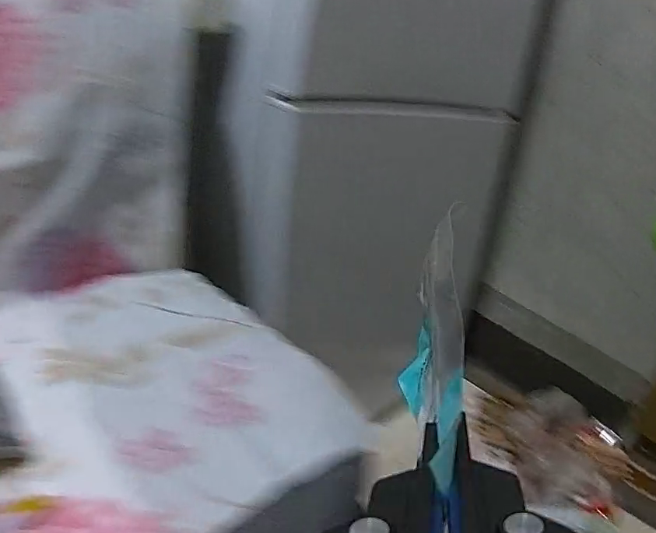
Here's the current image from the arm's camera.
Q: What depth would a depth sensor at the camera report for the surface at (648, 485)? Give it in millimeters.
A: 732 mm
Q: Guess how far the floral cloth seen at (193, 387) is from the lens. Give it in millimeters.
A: 296 mm
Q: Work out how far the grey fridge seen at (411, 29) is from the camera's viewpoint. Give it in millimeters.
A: 565 mm
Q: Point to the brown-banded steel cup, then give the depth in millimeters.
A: no brown-banded steel cup in this image
